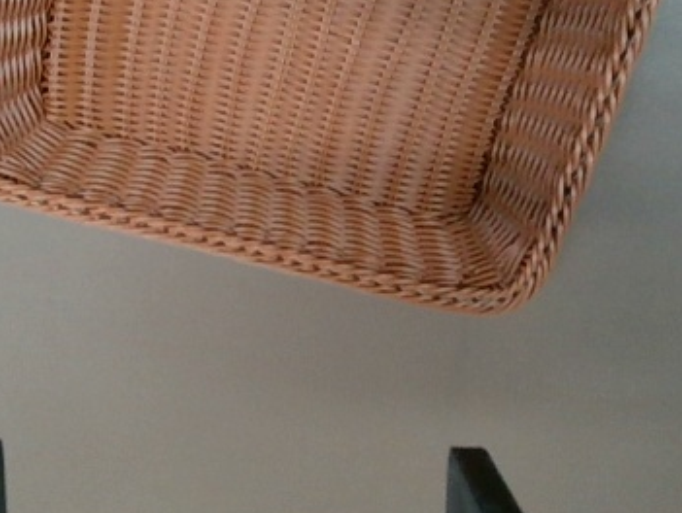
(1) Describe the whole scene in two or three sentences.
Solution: A brown woven basket with a braided rim sits on a plain grey surface, partly cut off by the top and left of the view. Nothing is in the part of it that shows. Dark gripper tips poke in at the bottom edge.
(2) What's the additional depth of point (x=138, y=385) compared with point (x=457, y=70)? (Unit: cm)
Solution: 7.5
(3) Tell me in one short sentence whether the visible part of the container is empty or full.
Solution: The visible part is empty.
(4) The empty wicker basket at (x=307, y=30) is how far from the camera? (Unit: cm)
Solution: 42.9
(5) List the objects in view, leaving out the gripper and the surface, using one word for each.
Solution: Basket
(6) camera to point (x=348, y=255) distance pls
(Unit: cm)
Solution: 44.1
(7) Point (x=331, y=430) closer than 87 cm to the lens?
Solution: yes
